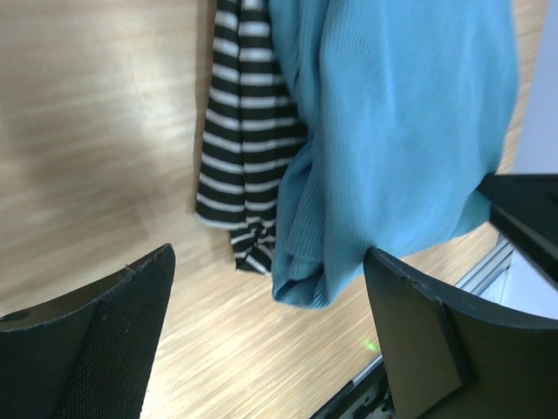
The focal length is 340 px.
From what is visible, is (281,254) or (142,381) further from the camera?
(281,254)

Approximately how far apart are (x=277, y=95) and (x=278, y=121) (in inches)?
0.45

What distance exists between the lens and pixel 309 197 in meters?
0.144

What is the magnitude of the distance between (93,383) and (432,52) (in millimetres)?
178

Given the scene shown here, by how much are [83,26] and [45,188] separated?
0.201 feet

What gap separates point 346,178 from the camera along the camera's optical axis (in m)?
0.134

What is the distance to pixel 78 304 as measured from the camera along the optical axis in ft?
0.278

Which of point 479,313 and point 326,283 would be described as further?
point 326,283

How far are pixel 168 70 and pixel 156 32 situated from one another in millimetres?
15

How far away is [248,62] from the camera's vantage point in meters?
0.145

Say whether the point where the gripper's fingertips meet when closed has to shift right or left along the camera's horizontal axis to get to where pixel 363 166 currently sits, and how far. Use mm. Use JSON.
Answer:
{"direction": "right", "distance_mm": 37}

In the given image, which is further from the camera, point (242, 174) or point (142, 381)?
point (242, 174)

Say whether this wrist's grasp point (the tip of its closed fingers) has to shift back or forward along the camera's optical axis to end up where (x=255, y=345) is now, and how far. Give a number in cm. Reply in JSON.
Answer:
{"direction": "forward", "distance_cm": 8.4}

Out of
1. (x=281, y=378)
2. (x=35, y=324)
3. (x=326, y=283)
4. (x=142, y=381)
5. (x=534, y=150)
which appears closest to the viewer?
(x=35, y=324)

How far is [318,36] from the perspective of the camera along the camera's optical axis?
0.126m

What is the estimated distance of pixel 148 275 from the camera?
0.118 meters

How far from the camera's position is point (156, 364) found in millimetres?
187

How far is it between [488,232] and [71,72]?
1.606 feet

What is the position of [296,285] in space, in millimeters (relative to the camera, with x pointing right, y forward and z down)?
(8, 162, 35)

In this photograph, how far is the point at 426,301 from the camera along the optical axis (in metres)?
0.090

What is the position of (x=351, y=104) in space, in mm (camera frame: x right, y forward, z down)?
(27, 129, -41)

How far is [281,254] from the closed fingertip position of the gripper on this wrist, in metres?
0.008

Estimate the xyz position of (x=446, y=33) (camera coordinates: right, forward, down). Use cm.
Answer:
(7.8, 15.9, -8.3)

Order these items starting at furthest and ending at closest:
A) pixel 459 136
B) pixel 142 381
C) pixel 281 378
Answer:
pixel 281 378
pixel 459 136
pixel 142 381

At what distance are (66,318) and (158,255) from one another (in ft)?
0.192

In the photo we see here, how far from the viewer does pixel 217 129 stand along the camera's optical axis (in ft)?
0.510

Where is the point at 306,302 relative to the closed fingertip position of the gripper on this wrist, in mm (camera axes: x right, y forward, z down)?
(16, 10, 24)
